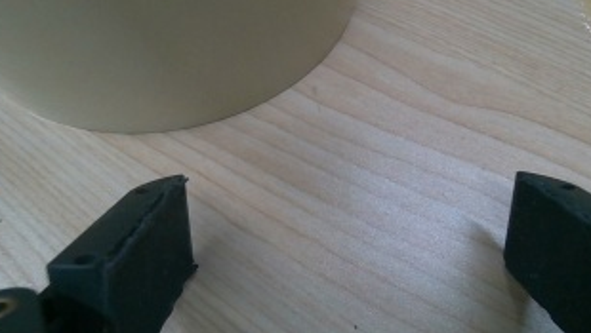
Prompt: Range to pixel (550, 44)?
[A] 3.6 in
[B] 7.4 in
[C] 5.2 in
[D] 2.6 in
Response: C

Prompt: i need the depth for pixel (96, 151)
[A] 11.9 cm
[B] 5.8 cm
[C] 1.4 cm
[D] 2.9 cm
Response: A

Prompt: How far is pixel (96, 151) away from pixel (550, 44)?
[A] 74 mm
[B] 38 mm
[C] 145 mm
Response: C

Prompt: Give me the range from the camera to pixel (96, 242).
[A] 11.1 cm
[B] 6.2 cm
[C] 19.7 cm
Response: B

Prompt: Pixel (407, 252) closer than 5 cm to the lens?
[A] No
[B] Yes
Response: A

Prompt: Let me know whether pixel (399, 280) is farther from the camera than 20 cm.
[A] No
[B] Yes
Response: A

